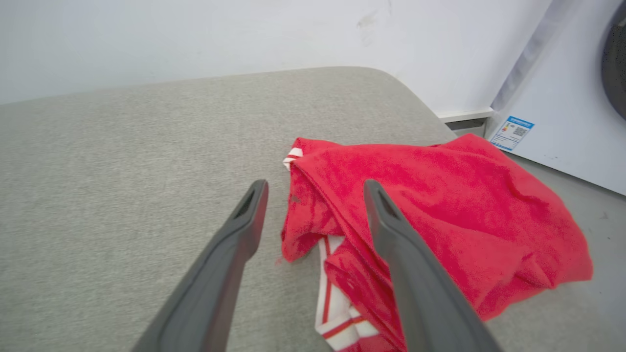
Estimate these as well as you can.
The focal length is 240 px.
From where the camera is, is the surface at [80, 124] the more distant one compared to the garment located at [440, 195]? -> Yes
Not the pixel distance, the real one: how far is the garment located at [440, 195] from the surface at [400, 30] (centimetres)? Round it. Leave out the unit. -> 53
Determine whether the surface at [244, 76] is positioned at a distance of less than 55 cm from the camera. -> Yes
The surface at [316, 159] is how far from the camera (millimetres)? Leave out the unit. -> 182
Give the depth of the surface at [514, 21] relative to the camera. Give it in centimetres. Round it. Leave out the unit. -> 57
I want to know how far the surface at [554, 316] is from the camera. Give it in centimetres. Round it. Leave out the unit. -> 15
